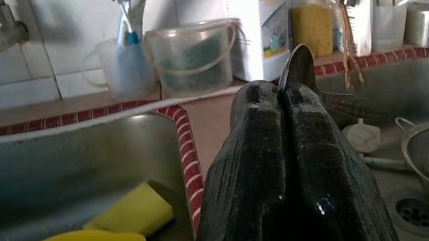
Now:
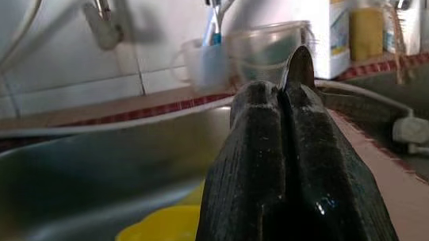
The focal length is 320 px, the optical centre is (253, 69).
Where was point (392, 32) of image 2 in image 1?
[342, 31]
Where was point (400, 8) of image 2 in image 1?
[347, 4]
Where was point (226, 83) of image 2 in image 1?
[148, 88]
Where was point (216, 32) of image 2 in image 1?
[130, 31]
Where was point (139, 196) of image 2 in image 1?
[46, 214]
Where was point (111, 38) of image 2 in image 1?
[3, 38]
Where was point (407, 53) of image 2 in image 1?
[358, 54]
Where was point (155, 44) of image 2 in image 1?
[68, 44]
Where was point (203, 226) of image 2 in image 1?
on the gripper
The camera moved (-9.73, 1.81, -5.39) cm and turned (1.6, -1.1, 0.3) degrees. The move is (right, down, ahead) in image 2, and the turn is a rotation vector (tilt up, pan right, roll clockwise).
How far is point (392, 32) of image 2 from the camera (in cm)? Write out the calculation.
Same point in image 1: (342, 31)
Lens distortion: small
With the camera's turn undone = (342, 31) rotated by (-1.6, 1.1, -0.3) degrees = (348, 39)
Disparity in x = 348 - 392 = -44 px
Pixels from centre = 348 - 253 = 95 px
Depth = (focal length × move right - pixels from centre × move ahead) / disparity = (320 × (-9.73) - 95 × (-5.39)) / (-44) = (-3113.6 - (-512.05)) / (-44) = -2601.55 / (-44) = 59.1 cm
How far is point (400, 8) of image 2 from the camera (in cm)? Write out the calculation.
Same point in image 1: (347, 4)
Lens distortion: small
With the camera's turn undone = (347, 4) rotated by (-1.6, 1.1, -0.3) degrees = (353, 12)
Disparity in x = 353 - 400 = -47 px
Pixels from centre = 353 - 253 = 100 px
Depth = (focal length × move right - pixels from centre × move ahead) / disparity = (320 × (-9.73) - 100 × (-5.39)) / (-47) = (-3113.6 - (-539)) / (-47) = -2574.6 / (-47) = 54.8 cm
